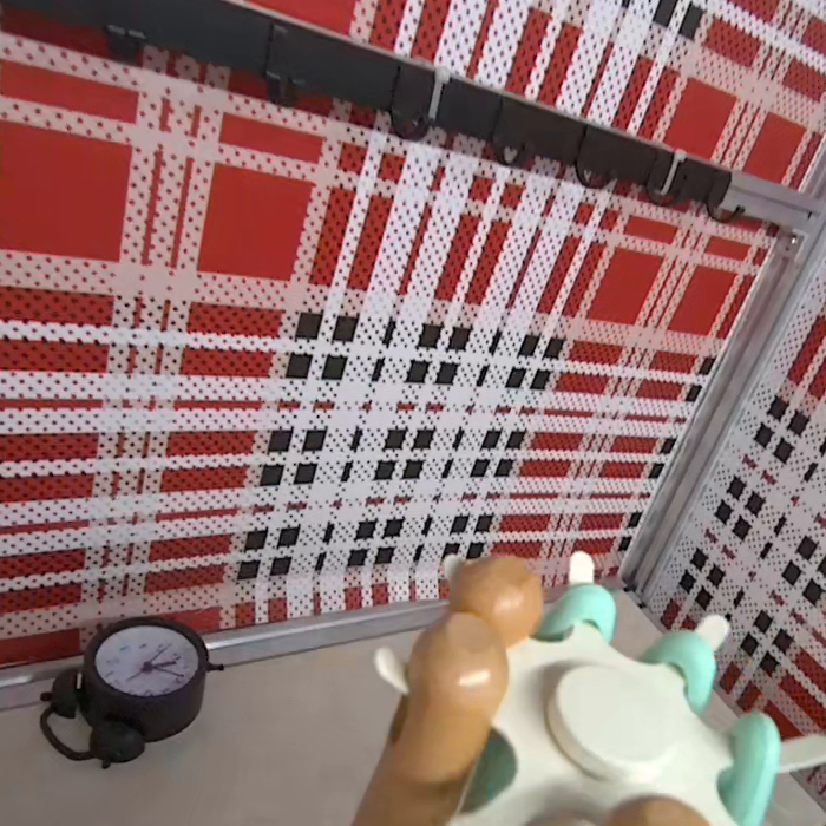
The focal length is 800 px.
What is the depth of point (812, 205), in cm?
80.9
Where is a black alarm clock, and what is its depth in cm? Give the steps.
Position in the image: (132, 689)
Endpoints: (85, 653), (171, 735)
Apparent span = √((171 − 85)² + (735 − 653)²) = 119 px
Real span ≈ 8.5 cm
Distance = focal length × real span / apparent span = 800 × 8.5 / 119 = 57.1 cm
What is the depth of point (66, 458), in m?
0.565
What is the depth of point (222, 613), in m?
0.738
